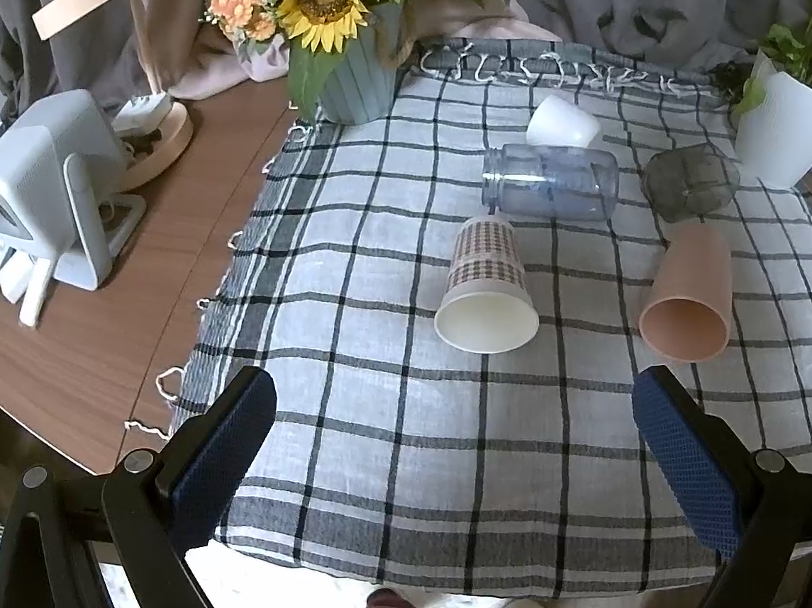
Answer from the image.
<question>Reading the picture upward from its lower edge, which comes last, the patterned paper cup @ <488, 286> or the white potted plant?</question>
<answer>The white potted plant.</answer>
<question>Suppose the image is rotated so its left edge becomes the top edge. Would the pink cup @ <690, 293> be below or above the patterned paper cup @ <488, 286>?</question>
<answer>Below.</answer>
<question>Suppose both were swapped for identical balls at the same spots. Which ball would appear larger, the pink cup @ <690, 293> or the sunflower vase?</question>
<answer>The pink cup.</answer>
<question>If I'm facing the camera, should I look to my right or left of the pink cup @ <690, 293> to find the sunflower vase?</question>
<answer>Right.</answer>
<question>If a reach ended at the small white cup @ <562, 123> instead of the sunflower vase, which way must the arm go to fix it, left or right?</question>
<answer>Left.</answer>
<question>If this photo were flipped upside down, would the sunflower vase appear above the patterned paper cup @ <488, 286>?</question>
<answer>No.</answer>
